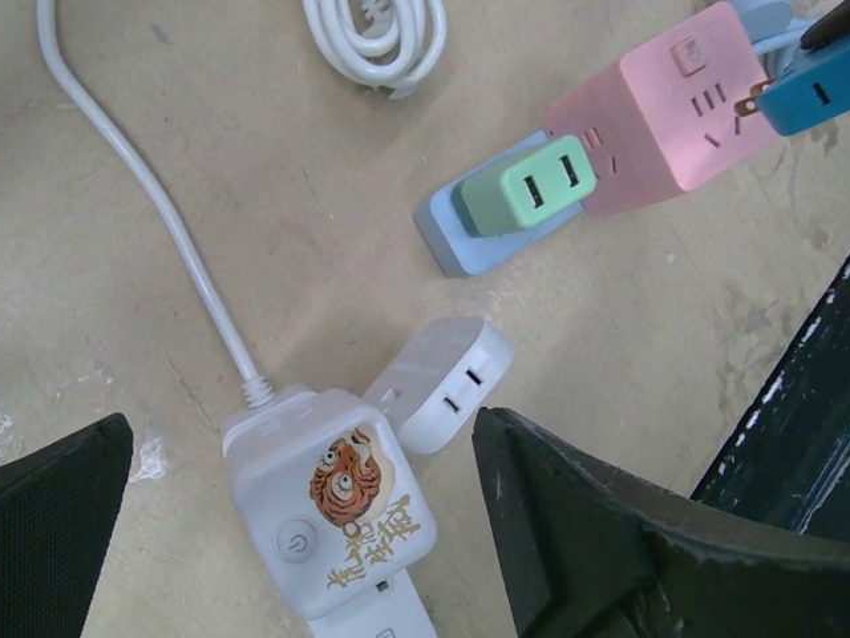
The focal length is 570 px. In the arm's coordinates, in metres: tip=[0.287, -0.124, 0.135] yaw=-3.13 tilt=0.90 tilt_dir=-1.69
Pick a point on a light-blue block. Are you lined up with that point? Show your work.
Light-blue block: pixel (468, 255)
Going straight down, the gripper lands at: (278, 388)
Gap right in the picture ≈ 0.085 m
Gap up in the picture ≈ 0.062 m
Picture right, in the arm's axes = (cos(yaw), sin(yaw)) = (cos(-3.13), sin(-3.13)) = (-1.000, -0.012)
Picture up, in the arm's axes = (-sin(yaw), cos(yaw)) = (0.012, -1.000)
Move = gap right · picture right + gap up · picture up = 0.085 · (-1.000, -0.012) + 0.062 · (0.012, -1.000) = (-0.084, -0.063) m
New position = tip + move = (0.287, -0.124) + (-0.084, -0.063) = (0.203, -0.187) m
Distance to move = √((-0.084)² + (-0.063)²) = 0.105 m
Lined up (within 0.02 m)? 0.105 ≥ 0.02, so no
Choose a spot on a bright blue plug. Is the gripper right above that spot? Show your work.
Bright blue plug: pixel (840, 76)
Going straight down, the gripper lands at: (278, 388)
Gap right in the picture ≈ 0.148 m
Gap up in the picture ≈ 0.097 m
Picture right, in the arm's axes = (cos(yaw), sin(yaw)) = (cos(-3.13), sin(-3.13)) = (-1.000, -0.012)
Picture up, in the arm's axes = (-sin(yaw), cos(yaw)) = (0.012, -1.000)
Move = gap right · picture right + gap up · picture up = 0.148 · (-1.000, -0.012) + 0.097 · (0.012, -1.000) = (-0.147, -0.099) m
New position = tip + move = (0.287, -0.124) + (-0.147, -0.099) = (0.140, -0.223) m
Distance to move = √((-0.147)² + (-0.099)²) = 0.177 m
Lined up (within 0.02 m)? 0.177 ≥ 0.02, so no
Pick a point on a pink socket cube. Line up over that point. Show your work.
Pink socket cube: pixel (651, 118)
Going straight down, the gripper lands at: (278, 388)
Gap right in the picture ≈ 0.135 m
Gap up in the picture ≈ 0.107 m
Picture right, in the arm's axes = (cos(yaw), sin(yaw)) = (cos(-3.13), sin(-3.13)) = (-1.000, -0.012)
Picture up, in the arm's axes = (-sin(yaw), cos(yaw)) = (0.012, -1.000)
Move = gap right · picture right + gap up · picture up = 0.135 · (-1.000, -0.012) + 0.107 · (0.012, -1.000) = (-0.134, -0.109) m
New position = tip + move = (0.287, -0.124) + (-0.134, -0.109) = (0.153, -0.233) m
Distance to move = √((-0.134)² + (-0.109)²) = 0.173 m
Already lined up (within 0.02 m)? 0.173 ≥ 0.02, so no
